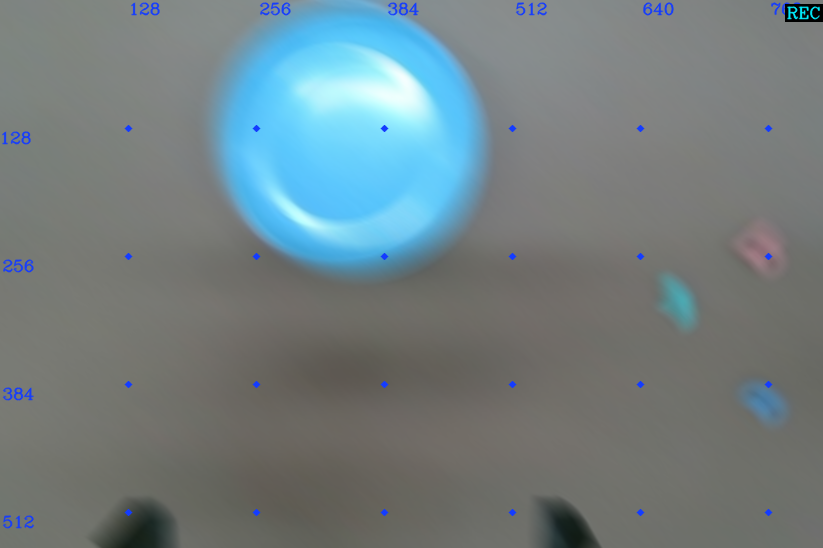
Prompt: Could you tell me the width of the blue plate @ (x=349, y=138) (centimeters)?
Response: Close to 20 cm.

